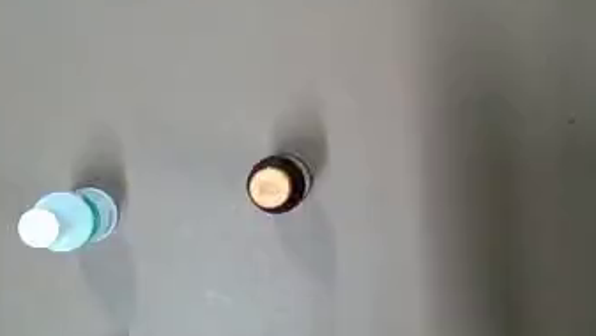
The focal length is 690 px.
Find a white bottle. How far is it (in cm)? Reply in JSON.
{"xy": [62, 221], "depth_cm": 50.6}
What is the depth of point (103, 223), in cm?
56.7
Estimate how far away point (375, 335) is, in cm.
60.6
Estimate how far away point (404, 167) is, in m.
0.600
